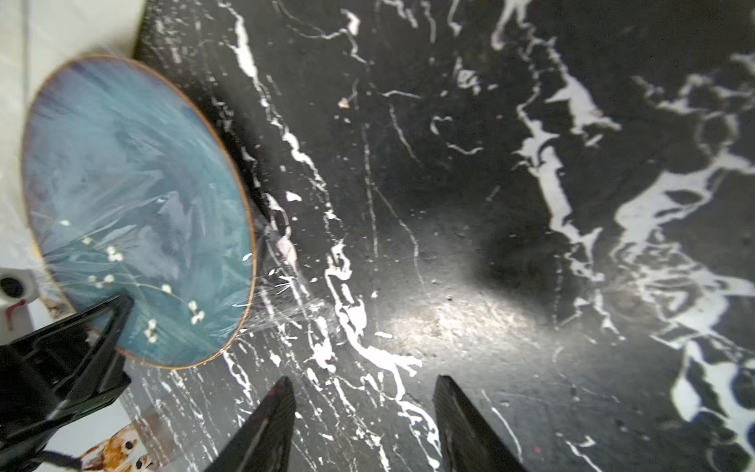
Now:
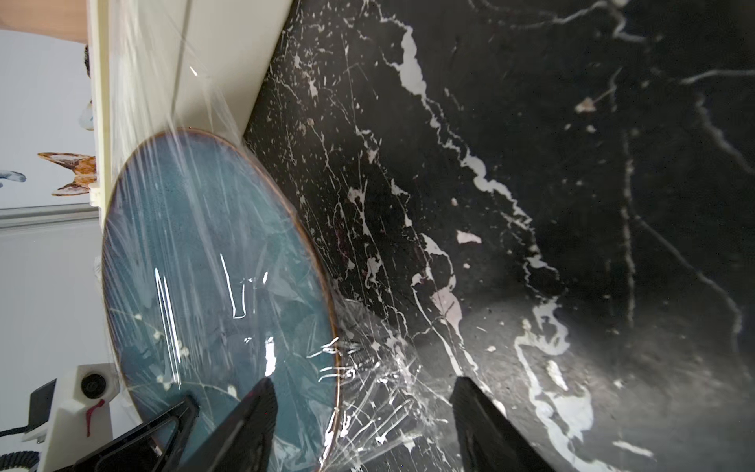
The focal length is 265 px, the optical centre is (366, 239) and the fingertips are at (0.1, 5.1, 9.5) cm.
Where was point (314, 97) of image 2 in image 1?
[178, 64]
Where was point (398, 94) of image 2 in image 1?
[238, 74]
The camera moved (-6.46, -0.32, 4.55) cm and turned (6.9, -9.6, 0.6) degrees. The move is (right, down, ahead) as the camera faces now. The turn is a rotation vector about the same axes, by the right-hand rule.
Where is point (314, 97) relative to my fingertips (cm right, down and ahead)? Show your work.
Match in image 1: (178, 64)
Lens distortion: small
With the camera's turn undone = (178, 64) rotated by (-6.9, 9.6, -0.6) degrees = (246, 121)
Shift in x = 246 - 314 = -68 px
Pixels from centre = 246 - 366 = -120 px
Depth = (focal length · move right - pixels from centre · move ahead) / shift = (265 · (-6.46) - (-120) · 4.55) / (-68) = (-1711.9 - (-546)) / (-68) = -1165.9 / (-68) = 17.1 cm
Right of the camera ≈ -3.3 cm
Down from the camera ≈ -8.5 cm
Offset = (right, down, depth) - fingertips = (-3.3, -8.5, 17.1) - (0.1, 5.1, 9.5) = (-3.4, -13.6, 7.6) cm
Would the fingertips close on that exact spot? no
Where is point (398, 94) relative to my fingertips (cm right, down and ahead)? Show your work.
Match in image 1: (238, 74)
Lens distortion: small
With the camera's turn undone = (238, 74) rotated by (-6.9, 9.6, -0.6) degrees = (294, 125)
Shift in x = 294 - 398 = -104 px
Pixels from centre = 294 - 366 = -72 px
Depth = (focal length · move right - pixels from centre · move ahead) / shift = (265 · (-6.46) - (-72) · 4.55) / (-104) = (-1711.9 - (-327.6)) / (-104) = -1384.3 / (-104) = 13.3 cm
Right of the camera ≈ 1.6 cm
Down from the camera ≈ -6.8 cm
Offset = (right, down, depth) - fingertips = (1.6, -6.8, 13.3) - (0.1, 5.1, 9.5) = (1.5, -11.9, 3.8) cm
Would the fingertips close on that exact spot? no
